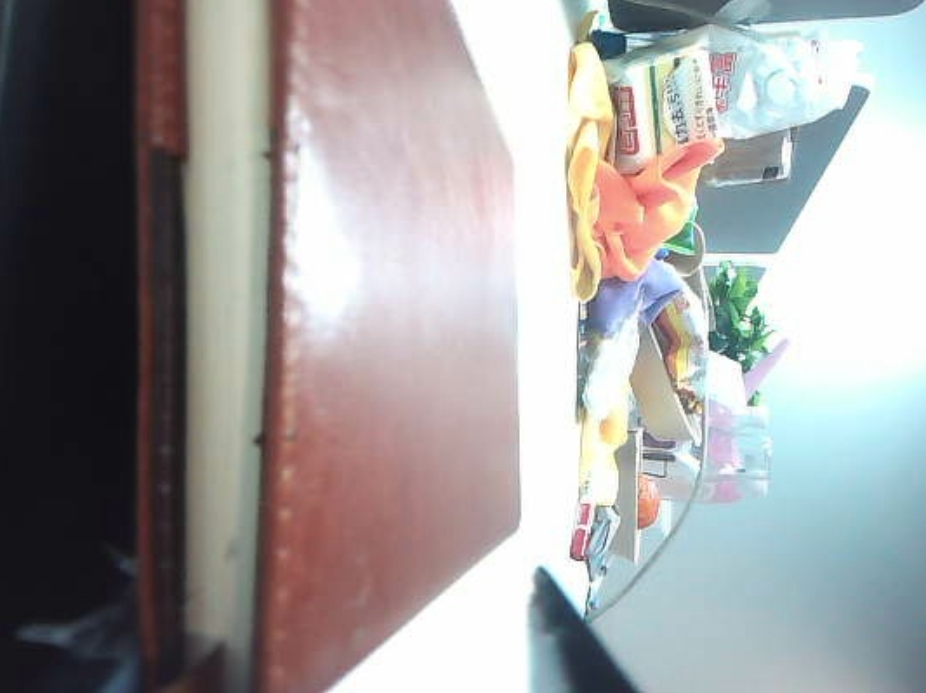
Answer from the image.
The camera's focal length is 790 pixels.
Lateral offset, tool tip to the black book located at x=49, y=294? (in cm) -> 4.1 cm to the left.
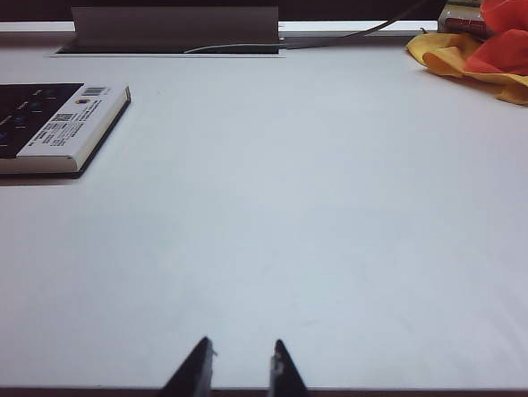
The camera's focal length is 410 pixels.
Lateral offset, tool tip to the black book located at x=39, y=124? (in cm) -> 23.7 cm to the left.
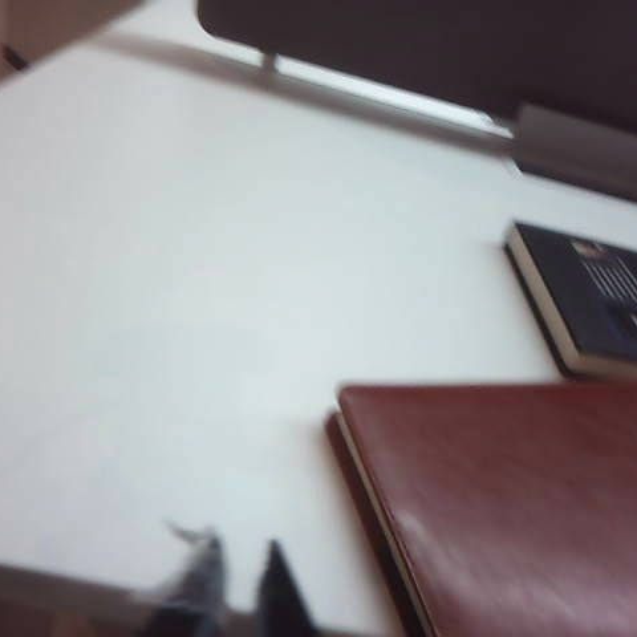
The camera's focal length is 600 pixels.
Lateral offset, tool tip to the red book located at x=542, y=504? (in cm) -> 11.1 cm to the right.
